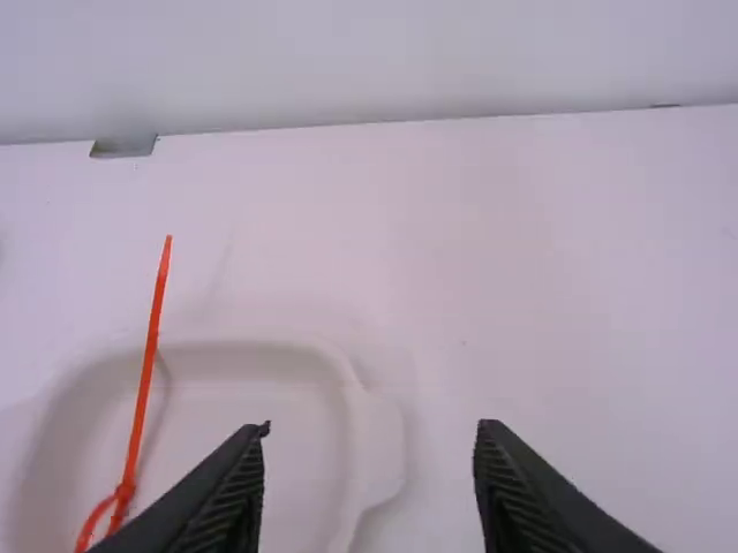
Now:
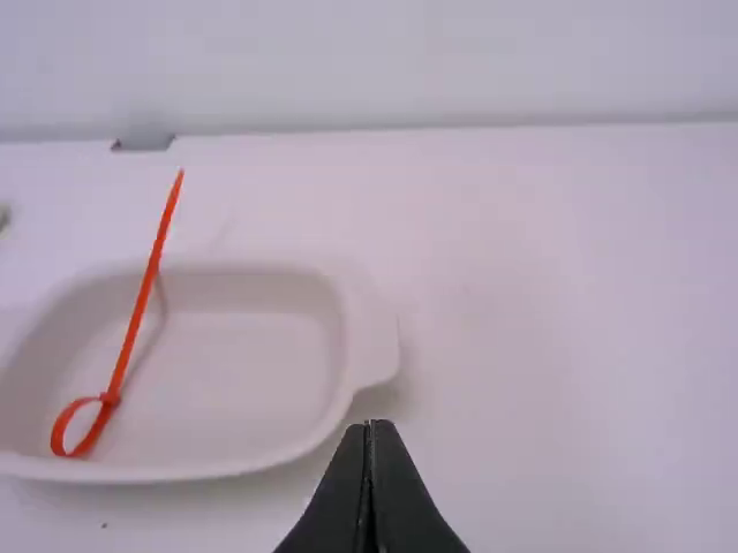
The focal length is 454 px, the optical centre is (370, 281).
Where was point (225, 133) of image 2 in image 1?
[213, 127]
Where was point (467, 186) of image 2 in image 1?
[475, 205]
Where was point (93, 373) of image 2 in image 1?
[106, 457]
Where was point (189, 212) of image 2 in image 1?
[183, 245]
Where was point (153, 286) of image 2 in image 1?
[154, 365]
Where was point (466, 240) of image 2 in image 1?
[473, 281]
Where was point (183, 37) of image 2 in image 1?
[156, 30]
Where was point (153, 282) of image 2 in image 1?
[154, 362]
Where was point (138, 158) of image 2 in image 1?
[123, 169]
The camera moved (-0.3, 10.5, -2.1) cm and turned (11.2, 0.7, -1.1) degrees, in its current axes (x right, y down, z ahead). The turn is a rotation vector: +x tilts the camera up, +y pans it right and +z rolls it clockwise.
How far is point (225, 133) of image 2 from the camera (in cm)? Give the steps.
Same point in image 1: (213, 127)
Lens distortion: small
Without the rotation = (213, 127) rotated by (-11.2, -0.7, 1.1) degrees = (216, 218)
Parallax in y = 218 - 133 = 85 px
Pixels from centre = 218 - 281 = -63 px
Depth = (focal length * move down - pixels from centre * move ahead) / parallax = (454 * 10.5 - (-63) * (-2.1)) / 85 = (4767 - 132.3) / 85 = 4634.7 / 85 = 54.5 cm
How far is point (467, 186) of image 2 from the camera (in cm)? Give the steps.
Same point in image 1: (475, 205)
Lens distortion: small
Without the rotation = (475, 205) rotated by (-11.2, -0.7, 1.1) degrees = (468, 296)
Parallax in y = 296 - 186 = 110 px
Pixels from centre = 296 - 281 = 15 px
Depth = (focal length * move down - pixels from centre * move ahead) / parallax = (454 * 10.5 - 15 * (-2.1)) / 110 = (4767 - (-31.5)) / 110 = 4798.5 / 110 = 43.6 cm
